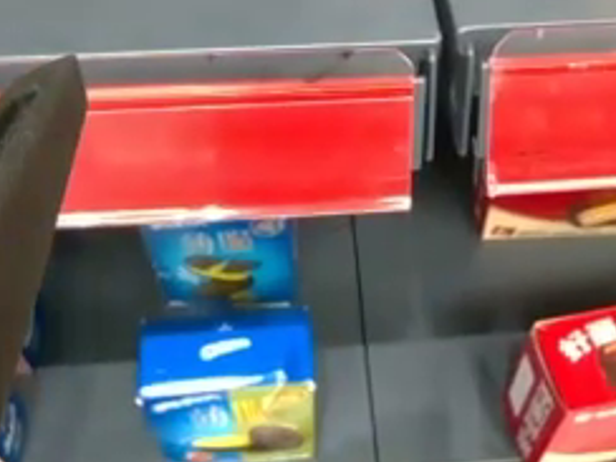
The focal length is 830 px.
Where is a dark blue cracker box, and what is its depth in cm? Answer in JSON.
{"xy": [228, 364], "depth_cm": 45.1}
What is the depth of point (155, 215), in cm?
23.1
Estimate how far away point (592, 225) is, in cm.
63.8
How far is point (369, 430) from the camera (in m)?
0.557
